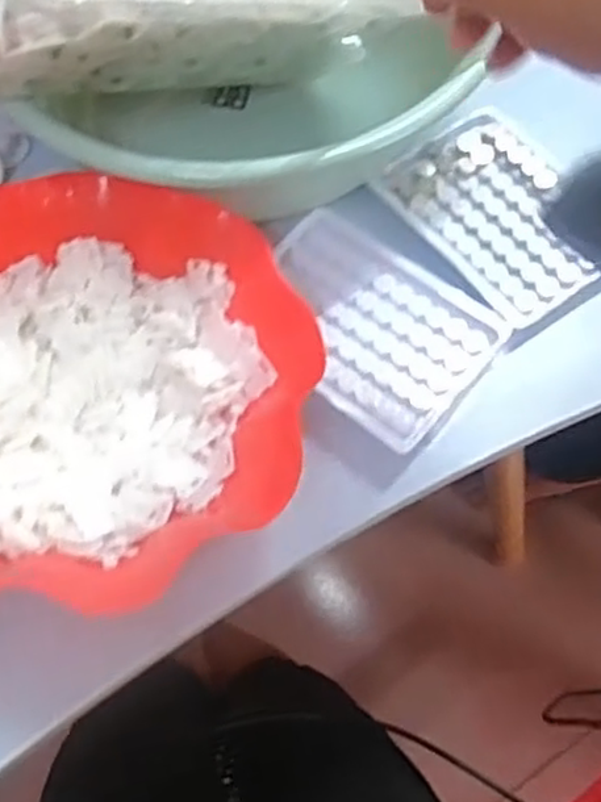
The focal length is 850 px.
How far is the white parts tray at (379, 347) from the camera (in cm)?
45.9
